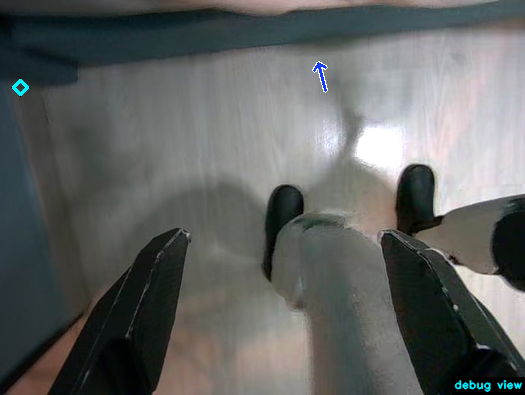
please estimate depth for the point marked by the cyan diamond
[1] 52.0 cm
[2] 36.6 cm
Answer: 1
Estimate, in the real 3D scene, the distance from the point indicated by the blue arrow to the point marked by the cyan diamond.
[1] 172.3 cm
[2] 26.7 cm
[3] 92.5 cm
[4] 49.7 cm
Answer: 4
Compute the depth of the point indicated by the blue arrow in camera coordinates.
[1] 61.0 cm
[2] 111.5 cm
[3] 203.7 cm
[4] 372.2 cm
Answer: 1
